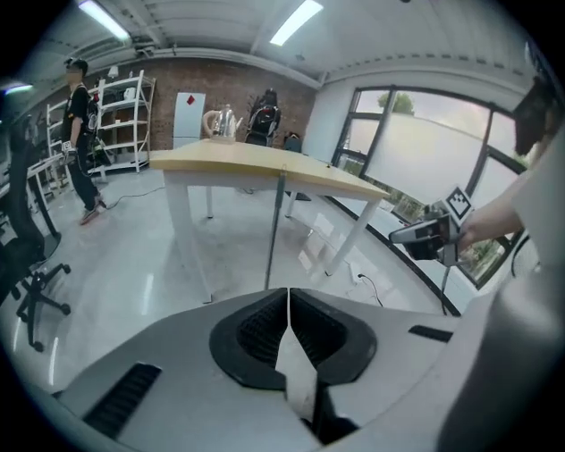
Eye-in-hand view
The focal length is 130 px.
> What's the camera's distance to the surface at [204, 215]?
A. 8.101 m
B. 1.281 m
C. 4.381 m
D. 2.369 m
B. 1.281 m
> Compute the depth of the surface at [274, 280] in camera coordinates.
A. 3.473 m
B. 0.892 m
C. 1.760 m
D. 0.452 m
B. 0.892 m
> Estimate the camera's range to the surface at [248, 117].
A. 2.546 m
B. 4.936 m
A. 2.546 m
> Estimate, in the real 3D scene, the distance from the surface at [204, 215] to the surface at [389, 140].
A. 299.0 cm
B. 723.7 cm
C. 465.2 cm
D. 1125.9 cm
A. 299.0 cm
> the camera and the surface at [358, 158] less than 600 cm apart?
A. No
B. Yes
B. Yes
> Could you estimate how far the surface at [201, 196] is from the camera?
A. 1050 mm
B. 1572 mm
B. 1572 mm
